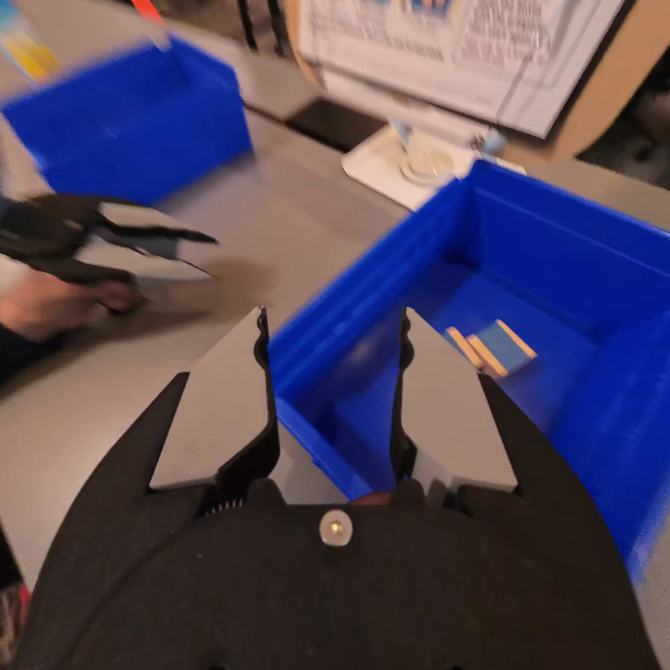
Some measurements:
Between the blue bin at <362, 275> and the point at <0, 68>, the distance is 118.2cm.
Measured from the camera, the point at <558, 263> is 27.0cm away.
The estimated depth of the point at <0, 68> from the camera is 71.6cm.
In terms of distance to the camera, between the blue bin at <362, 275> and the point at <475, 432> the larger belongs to the blue bin at <362, 275>.
